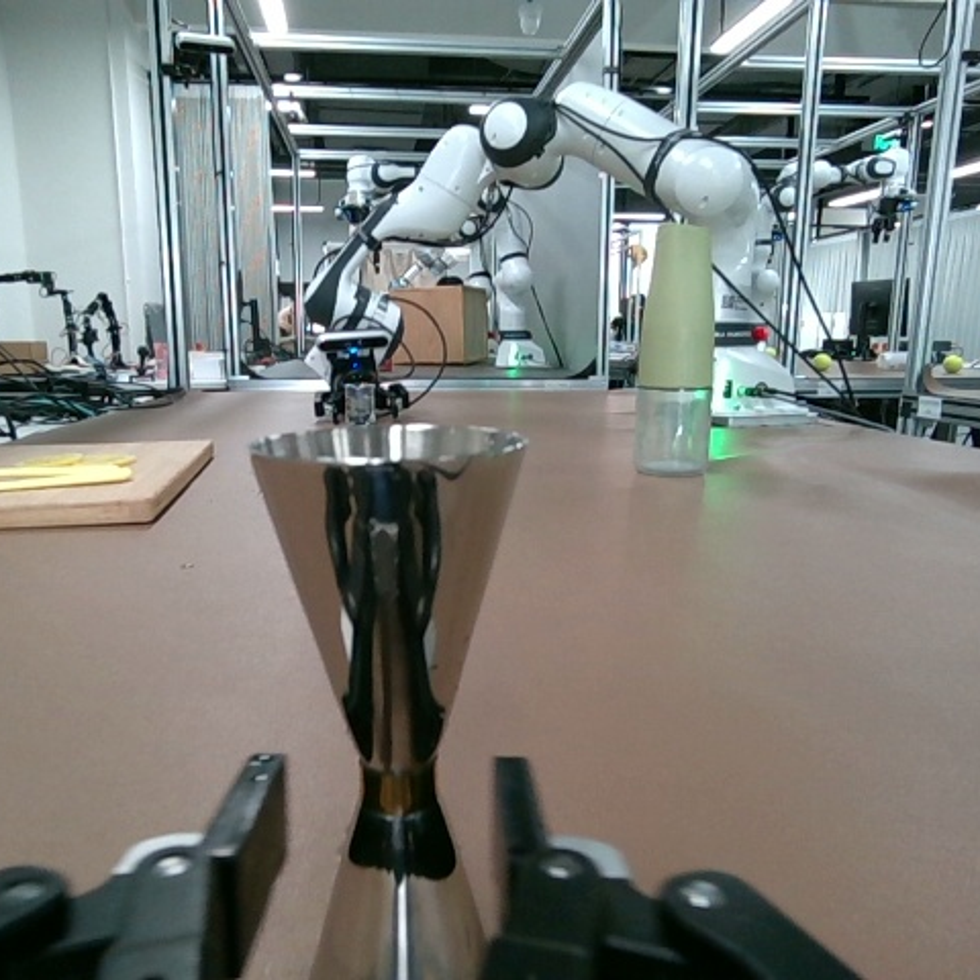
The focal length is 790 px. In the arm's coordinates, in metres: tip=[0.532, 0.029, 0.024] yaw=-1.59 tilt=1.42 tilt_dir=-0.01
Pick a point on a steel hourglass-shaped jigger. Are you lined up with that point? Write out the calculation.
Steel hourglass-shaped jigger: at (390, 593)
Where the gripper would land, going straight down: (394, 951)
Gap right in the image ≈ 0.005 m
Gap up in the image ≈ -0.027 m, after correcting for the viewing angle (in raw pixels, the point is above the landing spot)
Image right, in the arm's axes = (cos(yaw), sin(yaw)) = (cos(-1.59), sin(-1.59)) = (-0.019, -1.000)
Image up, in the arm's axes = (-sin(yaw), cos(yaw)) = (1.000, -0.019)
Move = gap right × image right + gap up × image up = 0.005 × (-0.019, -1.000) + (-0.027) × (1.000, -0.019) = (-0.027, -0.004) m
Target = tip + move = (0.532, 0.029) + (-0.027, -0.004) = (0.505, 0.025) m
Distance to move = √((-0.027)² + (-0.004)²) = 0.027 m
Lined up (within 0.02 m)? 0.027 ≥ 0.02, so no
